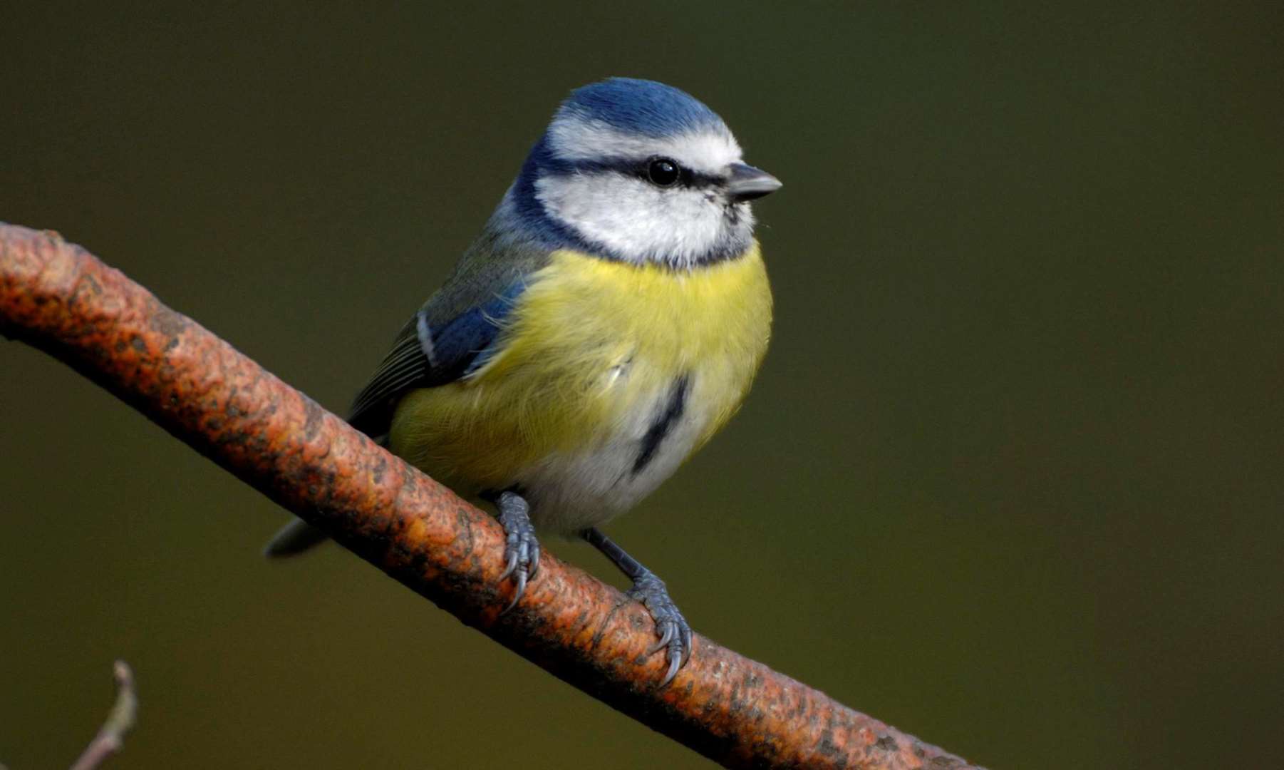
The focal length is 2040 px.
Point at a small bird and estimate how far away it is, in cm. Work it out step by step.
Position in the image: (584, 329)
Opposite edges: (502, 576), (697, 103)
Apparent span = √((697 - 502)² + (576 - 103)²) = 512 px
Physical span ≈ 7.0 cm
Distance from the camera = focal length × physical span / apparent span = 2040 × 7.0 / 512 = 27.9 cm
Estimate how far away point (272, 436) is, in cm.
21.3
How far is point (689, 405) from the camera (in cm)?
27.5
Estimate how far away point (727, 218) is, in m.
0.286
